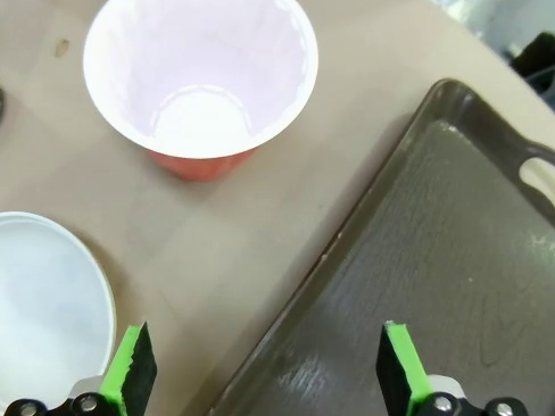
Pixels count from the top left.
[INFO] depth to the spot at pixel x=155, y=216: 24.7 centimetres
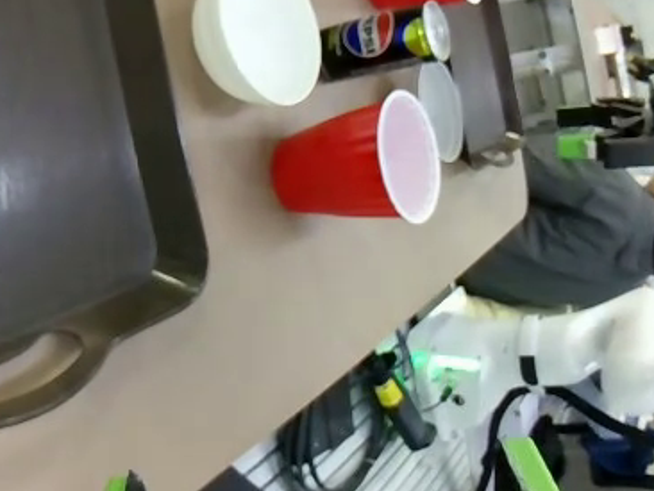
[INFO] depth to the spot at pixel x=8, y=77: 32.1 centimetres
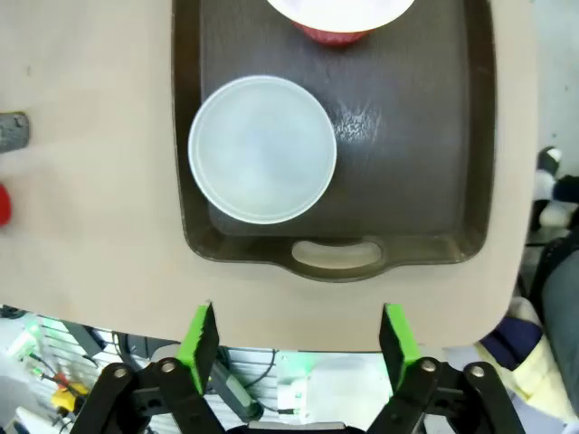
[INFO] depth to the spot at pixel x=559, y=224: 101.2 centimetres
